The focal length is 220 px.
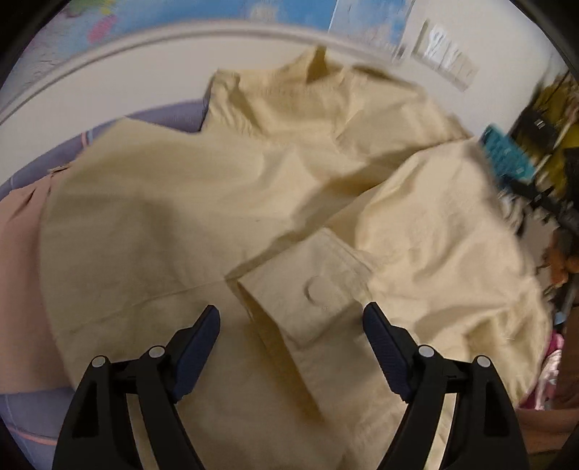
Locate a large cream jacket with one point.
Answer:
(180, 216)

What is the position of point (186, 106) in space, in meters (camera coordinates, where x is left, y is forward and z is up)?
(0.134, 0.223, 0.183)

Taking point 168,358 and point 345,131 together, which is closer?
point 168,358

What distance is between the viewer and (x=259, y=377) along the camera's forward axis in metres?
0.106

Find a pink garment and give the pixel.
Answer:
[18,253]

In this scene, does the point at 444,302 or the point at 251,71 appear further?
the point at 251,71

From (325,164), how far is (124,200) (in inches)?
7.16

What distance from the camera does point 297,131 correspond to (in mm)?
234

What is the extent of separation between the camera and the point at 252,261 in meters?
0.143

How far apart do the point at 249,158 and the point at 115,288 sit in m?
0.155

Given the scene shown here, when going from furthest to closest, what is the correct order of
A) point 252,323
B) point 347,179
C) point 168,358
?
point 347,179, point 252,323, point 168,358

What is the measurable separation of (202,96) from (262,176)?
0.571ft

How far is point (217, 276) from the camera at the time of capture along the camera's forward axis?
0.134m

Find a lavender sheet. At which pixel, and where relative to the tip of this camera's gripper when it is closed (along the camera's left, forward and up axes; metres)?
[174, 119], offset (0.147, 0.092, 0.199)

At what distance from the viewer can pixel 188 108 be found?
225 mm

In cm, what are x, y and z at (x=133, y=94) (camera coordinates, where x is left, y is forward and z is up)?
(19.6, 17.8, 19.3)

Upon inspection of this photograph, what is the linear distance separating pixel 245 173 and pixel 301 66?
20.5 centimetres

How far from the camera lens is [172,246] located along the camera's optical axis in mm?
134

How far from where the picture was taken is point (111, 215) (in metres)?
0.129

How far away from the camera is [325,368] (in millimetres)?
108
